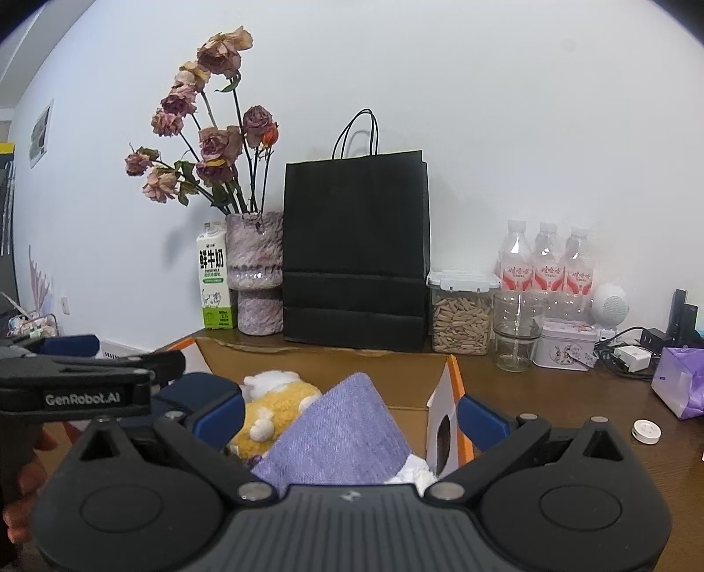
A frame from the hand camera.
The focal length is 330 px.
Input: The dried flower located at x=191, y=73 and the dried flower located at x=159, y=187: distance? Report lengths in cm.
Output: 22.8 cm
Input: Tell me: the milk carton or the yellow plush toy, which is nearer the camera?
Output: the yellow plush toy
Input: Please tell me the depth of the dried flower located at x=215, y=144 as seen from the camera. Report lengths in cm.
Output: 45.0 cm
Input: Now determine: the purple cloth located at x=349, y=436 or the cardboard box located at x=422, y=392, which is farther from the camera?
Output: the cardboard box
